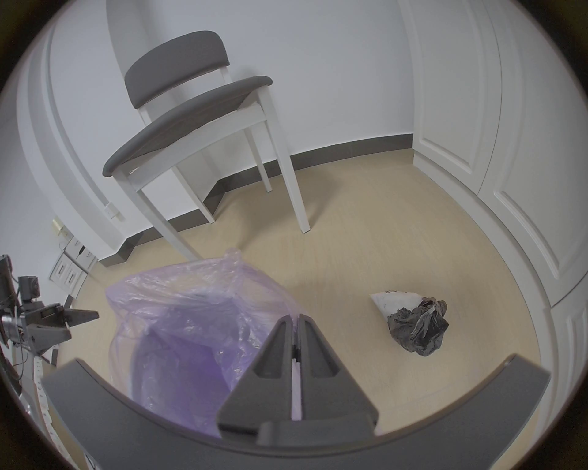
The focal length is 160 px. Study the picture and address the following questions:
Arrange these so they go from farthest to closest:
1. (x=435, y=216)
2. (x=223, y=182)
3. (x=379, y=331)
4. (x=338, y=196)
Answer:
(x=223, y=182) > (x=338, y=196) > (x=435, y=216) > (x=379, y=331)

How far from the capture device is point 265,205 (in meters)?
0.706

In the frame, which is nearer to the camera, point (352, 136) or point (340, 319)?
point (340, 319)

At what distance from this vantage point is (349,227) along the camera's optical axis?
0.492m

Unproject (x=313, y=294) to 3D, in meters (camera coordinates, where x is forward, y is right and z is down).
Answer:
(0.379, 0.048, 0.146)

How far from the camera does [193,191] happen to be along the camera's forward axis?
0.617 metres

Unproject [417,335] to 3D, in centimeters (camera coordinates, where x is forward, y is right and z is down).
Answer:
(14.0, 14.9, 12.0)

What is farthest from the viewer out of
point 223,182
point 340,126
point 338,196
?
point 223,182

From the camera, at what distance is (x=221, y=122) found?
0.251 metres

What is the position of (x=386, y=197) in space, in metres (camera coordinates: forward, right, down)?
(0.537, 0.347, -0.141)

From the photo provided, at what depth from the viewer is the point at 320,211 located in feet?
1.901

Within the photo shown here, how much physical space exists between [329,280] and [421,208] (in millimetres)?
414

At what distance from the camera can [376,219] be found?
482mm

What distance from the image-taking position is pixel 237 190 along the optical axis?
912 mm

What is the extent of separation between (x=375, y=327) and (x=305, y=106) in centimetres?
89.9

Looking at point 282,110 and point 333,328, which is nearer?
point 333,328

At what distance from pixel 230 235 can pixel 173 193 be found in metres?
0.359

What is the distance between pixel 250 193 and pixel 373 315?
777 mm

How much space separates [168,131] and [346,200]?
577mm

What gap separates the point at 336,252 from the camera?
17.36 inches

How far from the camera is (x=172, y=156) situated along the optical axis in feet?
0.788

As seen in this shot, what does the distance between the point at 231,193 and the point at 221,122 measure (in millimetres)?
697

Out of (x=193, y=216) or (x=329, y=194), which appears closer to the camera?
(x=329, y=194)
